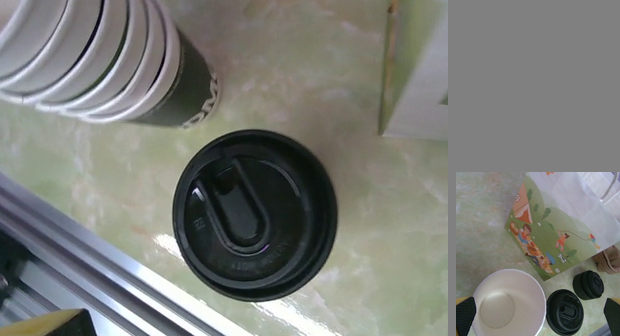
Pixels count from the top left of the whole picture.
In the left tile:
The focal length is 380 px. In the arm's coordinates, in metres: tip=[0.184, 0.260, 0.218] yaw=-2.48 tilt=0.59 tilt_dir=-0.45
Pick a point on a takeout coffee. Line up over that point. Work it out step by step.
Takeout coffee: pixel (254, 213)
Where the gripper would land: (352, 244)
Offset right in the image: about -0.034 m
Offset up in the image: about 0.026 m
Image right, in the arm's axes = (cos(yaw), sin(yaw)) = (cos(-2.48), sin(-2.48)) = (-0.789, -0.614)
Image up, in the arm's axes = (-sin(yaw), cos(yaw)) = (0.614, -0.789)
Move = offset right * image right + offset up * image up = -0.034 * (-0.789, -0.614) + 0.026 * (0.614, -0.789) = (0.043, 0.000) m
New position = tip + move = (0.184, 0.260) + (0.043, 0.000) = (0.227, 0.260) m
Length of the move = sqrt(0.043^2 + 0.000^2) = 0.043 m
Lined up already (within 0.02 m)? 0.043 >= 0.02, so no
